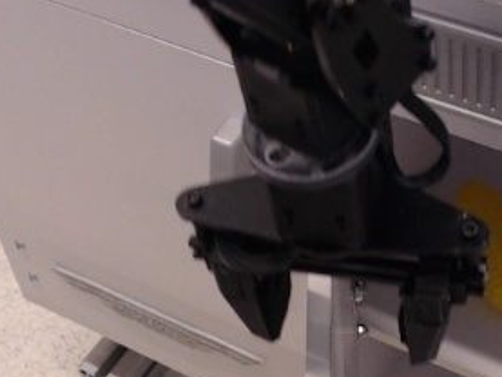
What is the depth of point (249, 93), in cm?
30.4
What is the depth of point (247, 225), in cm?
35.5
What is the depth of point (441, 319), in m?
0.364
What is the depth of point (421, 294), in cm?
35.4
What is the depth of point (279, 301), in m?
0.405
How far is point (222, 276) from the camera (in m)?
0.369
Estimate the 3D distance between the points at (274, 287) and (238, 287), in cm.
2.5
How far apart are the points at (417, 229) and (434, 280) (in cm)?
1.8
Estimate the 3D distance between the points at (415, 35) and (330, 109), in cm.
3.2
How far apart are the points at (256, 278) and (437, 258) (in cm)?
6.3
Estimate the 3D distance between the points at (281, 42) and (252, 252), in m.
0.100
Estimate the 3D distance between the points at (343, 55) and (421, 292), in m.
0.107
